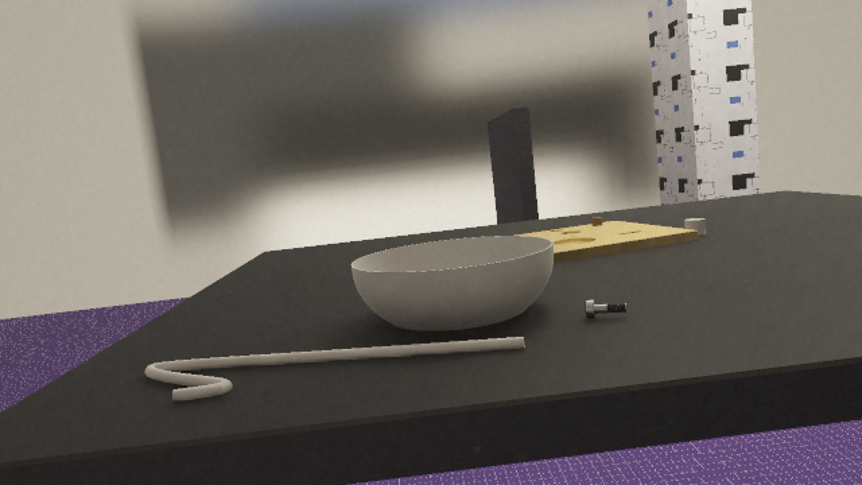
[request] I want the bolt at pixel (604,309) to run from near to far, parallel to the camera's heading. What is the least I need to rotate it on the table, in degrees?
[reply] 69
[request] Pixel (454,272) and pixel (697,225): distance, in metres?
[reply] 0.391
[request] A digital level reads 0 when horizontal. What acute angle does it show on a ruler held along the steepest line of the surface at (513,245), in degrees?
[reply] 85
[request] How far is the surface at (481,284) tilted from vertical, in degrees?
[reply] 10
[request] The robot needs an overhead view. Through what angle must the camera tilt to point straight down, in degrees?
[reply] 83
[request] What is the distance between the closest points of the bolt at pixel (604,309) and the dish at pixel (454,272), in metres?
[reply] 0.031
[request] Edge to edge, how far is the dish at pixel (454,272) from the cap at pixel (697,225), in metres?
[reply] 0.268
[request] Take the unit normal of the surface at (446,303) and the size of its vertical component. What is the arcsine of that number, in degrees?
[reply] 24
